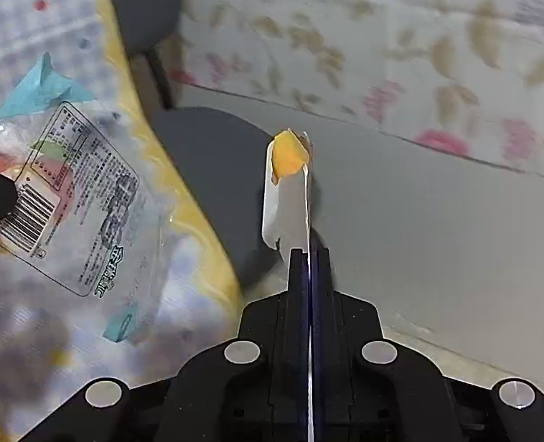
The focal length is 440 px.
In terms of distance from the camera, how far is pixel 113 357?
1.018ft

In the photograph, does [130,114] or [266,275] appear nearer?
[266,275]

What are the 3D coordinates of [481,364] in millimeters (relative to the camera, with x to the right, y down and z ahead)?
(379, 279, 729)

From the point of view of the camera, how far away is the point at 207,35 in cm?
70.4

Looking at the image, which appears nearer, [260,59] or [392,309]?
[260,59]

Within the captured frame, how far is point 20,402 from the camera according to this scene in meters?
0.29

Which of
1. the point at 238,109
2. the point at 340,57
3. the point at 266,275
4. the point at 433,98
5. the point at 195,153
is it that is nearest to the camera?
the point at 266,275

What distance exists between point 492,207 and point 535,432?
563 mm

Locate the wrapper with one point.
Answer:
(72, 196)

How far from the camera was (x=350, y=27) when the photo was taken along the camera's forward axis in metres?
0.53

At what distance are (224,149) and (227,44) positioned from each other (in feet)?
0.99

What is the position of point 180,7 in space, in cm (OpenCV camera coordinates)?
(-13.7, -30.1, 57.3)

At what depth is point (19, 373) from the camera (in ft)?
0.95

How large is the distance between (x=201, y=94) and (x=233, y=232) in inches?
19.83

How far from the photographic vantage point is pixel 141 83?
24.11 inches

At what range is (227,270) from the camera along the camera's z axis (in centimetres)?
34.6

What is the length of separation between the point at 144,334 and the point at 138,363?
2.5 cm

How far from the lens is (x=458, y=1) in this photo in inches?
16.76
